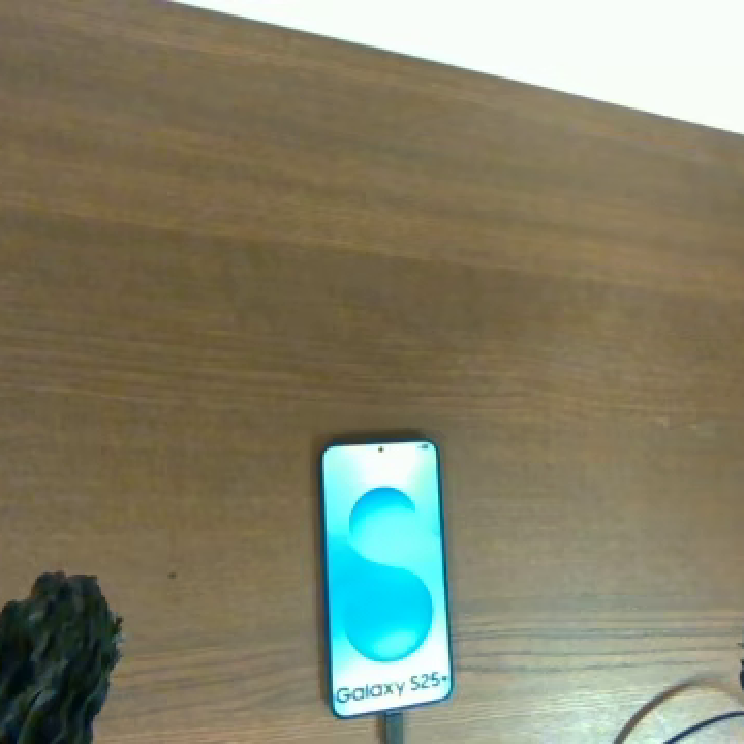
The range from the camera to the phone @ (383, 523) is 41 centimetres.
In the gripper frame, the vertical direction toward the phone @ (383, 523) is down.
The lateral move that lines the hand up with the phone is 3 centimetres left.
